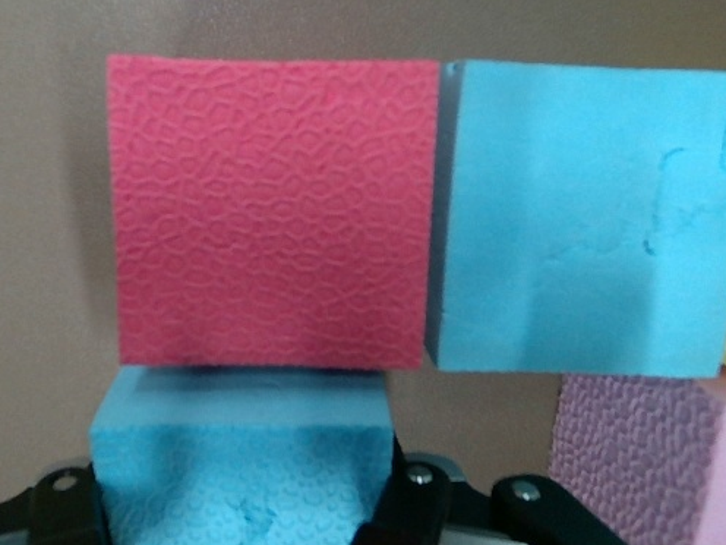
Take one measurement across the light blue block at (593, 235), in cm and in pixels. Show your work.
Actual span ≈ 5.8 cm
Opposite edges: (588, 371), (601, 70)
Apparent span = √((601 − 588)² + (371 − 70)²) = 301 px
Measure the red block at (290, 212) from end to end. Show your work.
Actual span ≈ 5.8 cm
Opposite edges: (114, 209), (429, 216)
Apparent span = √((429 − 114)² + (216 − 209)²) = 315 px
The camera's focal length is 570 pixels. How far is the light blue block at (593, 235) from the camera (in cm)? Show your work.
Distance = focal length × actual span ÷ apparent span = 570 × 5.8 ÷ 301 = 11.0 cm
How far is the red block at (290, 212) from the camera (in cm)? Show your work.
Distance = focal length × actual span ÷ apparent span = 570 × 5.8 ÷ 315 = 10.5 cm
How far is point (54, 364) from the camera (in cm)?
17.4
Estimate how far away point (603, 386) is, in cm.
15.4
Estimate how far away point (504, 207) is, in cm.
10.5
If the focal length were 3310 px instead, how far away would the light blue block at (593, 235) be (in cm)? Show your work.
Distance = focal length × actual span ÷ apparent span = 3310 × 5.8 ÷ 301 = 63.8 cm
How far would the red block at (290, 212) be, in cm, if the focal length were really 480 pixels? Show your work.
Distance = focal length × actual span ÷ apparent span = 480 × 5.8 ÷ 315 = 8.8 cm
